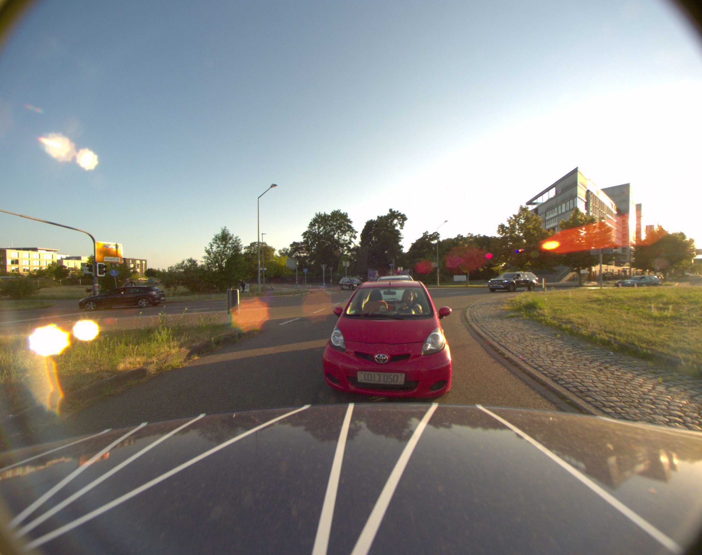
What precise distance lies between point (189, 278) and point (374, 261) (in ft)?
111

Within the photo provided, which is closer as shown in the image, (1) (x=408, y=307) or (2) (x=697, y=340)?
(1) (x=408, y=307)

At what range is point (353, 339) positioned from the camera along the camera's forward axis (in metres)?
3.21

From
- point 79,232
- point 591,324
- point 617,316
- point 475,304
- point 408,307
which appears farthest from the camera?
point 79,232

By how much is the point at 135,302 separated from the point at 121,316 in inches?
141

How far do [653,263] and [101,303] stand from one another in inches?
2983

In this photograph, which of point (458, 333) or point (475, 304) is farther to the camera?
point (475, 304)

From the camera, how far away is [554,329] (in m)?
6.39

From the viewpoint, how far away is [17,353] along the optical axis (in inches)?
207

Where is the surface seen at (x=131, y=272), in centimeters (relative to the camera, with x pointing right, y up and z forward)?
(-2267, 53, 2558)

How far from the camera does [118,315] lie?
43.1ft

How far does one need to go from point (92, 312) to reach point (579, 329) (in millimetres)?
23087

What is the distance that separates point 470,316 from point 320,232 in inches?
2420

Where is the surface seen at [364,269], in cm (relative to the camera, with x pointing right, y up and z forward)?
(269, 157, 5164)

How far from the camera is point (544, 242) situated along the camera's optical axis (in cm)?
3669

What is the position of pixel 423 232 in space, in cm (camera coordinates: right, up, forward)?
(2215, 1382, 7599)

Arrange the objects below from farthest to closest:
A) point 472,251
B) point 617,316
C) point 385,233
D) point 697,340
point 385,233
point 472,251
point 617,316
point 697,340

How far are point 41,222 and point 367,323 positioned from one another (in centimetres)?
2170

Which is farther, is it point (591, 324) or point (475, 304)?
point (475, 304)

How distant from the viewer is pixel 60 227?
625 inches

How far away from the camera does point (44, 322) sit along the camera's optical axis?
11.3 meters

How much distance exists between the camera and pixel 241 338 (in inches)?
261

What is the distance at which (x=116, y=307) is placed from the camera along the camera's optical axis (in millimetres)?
15286
